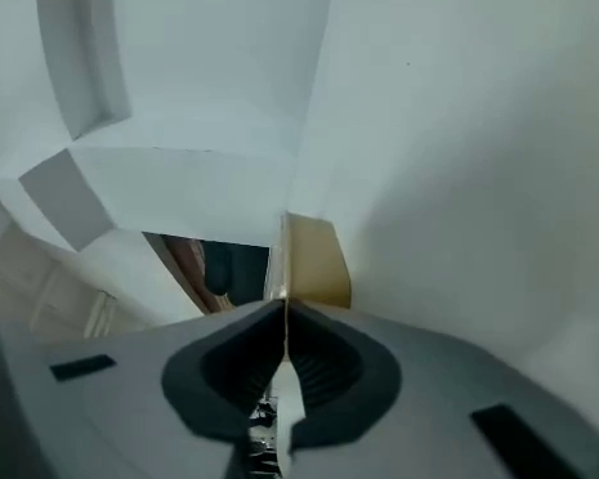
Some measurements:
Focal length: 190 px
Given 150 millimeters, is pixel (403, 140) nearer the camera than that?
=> Yes.
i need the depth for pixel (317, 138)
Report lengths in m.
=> About 0.252 meters.
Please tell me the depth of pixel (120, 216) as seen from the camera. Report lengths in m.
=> About 0.586 meters.
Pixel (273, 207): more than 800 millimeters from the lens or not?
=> No.
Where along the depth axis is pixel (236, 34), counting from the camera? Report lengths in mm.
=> About 297 millimeters.
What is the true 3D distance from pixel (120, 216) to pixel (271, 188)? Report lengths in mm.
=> About 630 millimeters.
